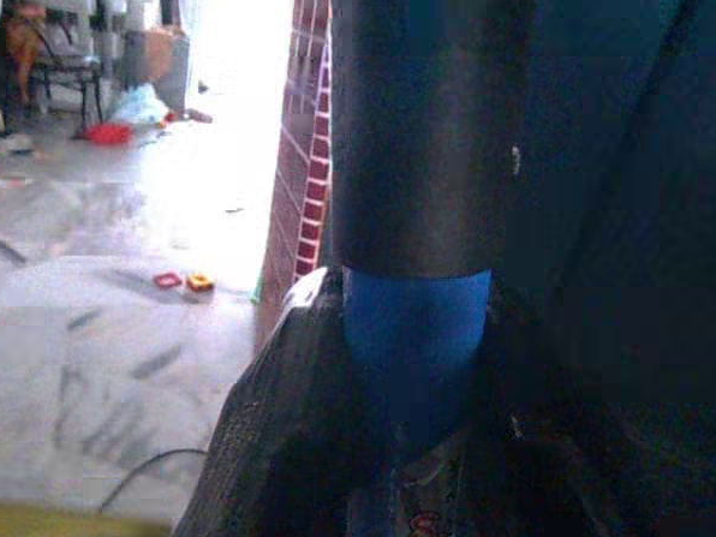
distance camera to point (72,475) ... 0.894 meters
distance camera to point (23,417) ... 0.979 meters
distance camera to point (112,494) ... 0.877 meters
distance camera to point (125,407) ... 1.043 meters
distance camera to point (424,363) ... 0.065 meters
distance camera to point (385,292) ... 0.061 meters
